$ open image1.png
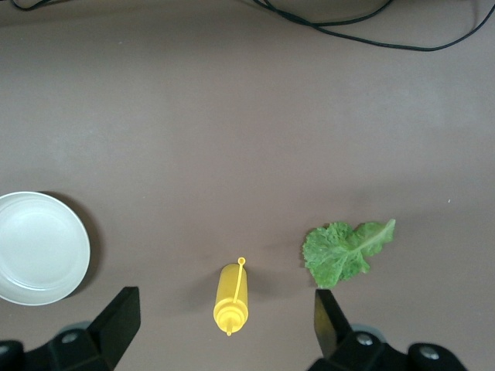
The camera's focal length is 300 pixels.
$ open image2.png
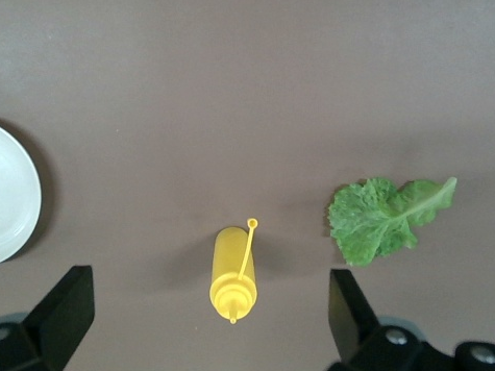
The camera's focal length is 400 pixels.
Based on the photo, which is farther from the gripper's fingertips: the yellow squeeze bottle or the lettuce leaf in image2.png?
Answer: lettuce leaf
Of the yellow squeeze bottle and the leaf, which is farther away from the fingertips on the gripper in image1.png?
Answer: leaf
